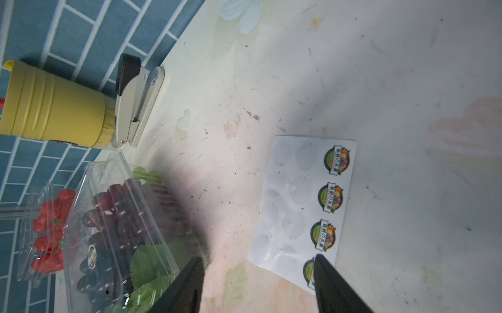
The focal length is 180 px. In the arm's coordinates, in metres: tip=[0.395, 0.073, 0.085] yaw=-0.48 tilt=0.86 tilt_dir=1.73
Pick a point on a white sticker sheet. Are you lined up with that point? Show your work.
White sticker sheet: pixel (307, 205)
Spot straight below the gripper: (303, 238)
Offset right in the image ≈ 0.004 m
Offset up in the image ≈ 0.026 m
Image right, in the arm's axes = (cos(yaw), sin(yaw)) = (cos(-0.48), sin(-0.48)) = (0.887, -0.462)
Image up, in the arm's axes = (-sin(yaw), cos(yaw)) = (0.462, 0.887)
Move = offset right * image right + offset up * image up = 0.004 * (0.887, -0.462) + 0.026 * (0.462, 0.887) = (0.016, 0.021) m
New position = tip + move = (0.395, 0.073) + (0.016, 0.021) = (0.411, 0.094) m
Length of the move = sqrt(0.016^2 + 0.021^2) = 0.026 m
Lined up (within 0.02 m)? 0.026 >= 0.02, so no
